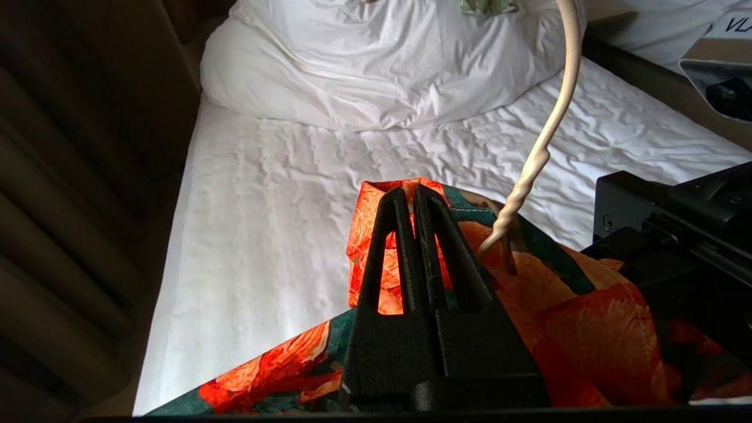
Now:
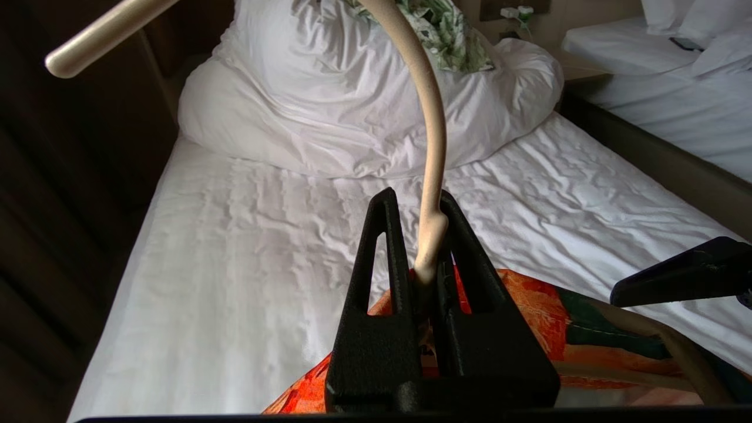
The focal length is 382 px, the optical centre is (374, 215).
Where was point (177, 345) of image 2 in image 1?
[233, 287]
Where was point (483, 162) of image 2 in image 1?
[507, 107]
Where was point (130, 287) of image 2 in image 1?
[181, 241]
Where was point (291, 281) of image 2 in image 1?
[331, 227]
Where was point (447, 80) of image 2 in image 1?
[470, 24]
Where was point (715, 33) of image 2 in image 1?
out of view
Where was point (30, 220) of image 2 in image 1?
[70, 191]
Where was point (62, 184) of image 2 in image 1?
[93, 156]
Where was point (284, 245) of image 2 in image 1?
[320, 196]
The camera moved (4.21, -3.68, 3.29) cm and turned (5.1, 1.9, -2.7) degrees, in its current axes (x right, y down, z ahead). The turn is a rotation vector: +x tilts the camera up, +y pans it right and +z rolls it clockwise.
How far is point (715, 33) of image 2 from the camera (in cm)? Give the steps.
Same point in image 1: out of view, so can't triangulate
Estimated depth ≈ 145.9 cm
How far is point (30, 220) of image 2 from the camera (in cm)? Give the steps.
Same point in image 1: (70, 191)
Lens distortion: small
Without the rotation = (70, 191) rotated by (-5.1, -1.9, 2.7) degrees = (51, 210)
Shift in x = 51 − 30 = 21 px
Pixels from centre = 51 − 374 = -323 px
Depth = (focal length × move right − pixels from centre × move ahead) ÷ shift = (382 × 4.21 − (-323) × 3.29) ÷ 21 = (1608.22 − (-1062.67)) ÷ 21 = 2670.89 ÷ 21 = 127.2 cm
